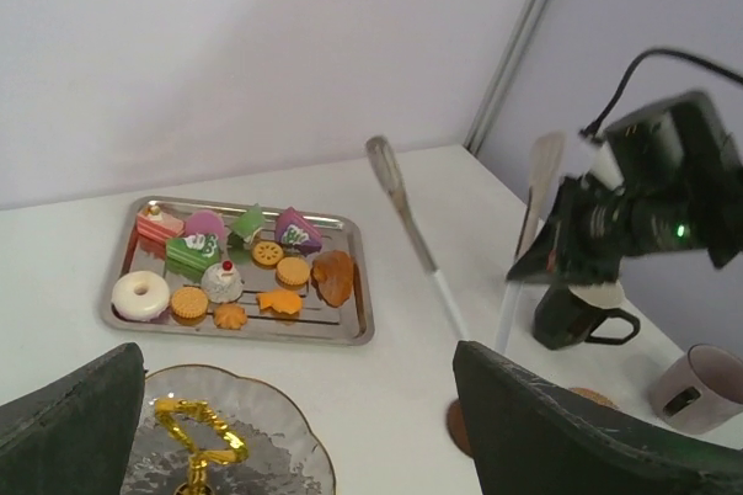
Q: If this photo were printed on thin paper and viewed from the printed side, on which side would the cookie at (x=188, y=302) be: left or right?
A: left
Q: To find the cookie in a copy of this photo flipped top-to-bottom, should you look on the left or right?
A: left
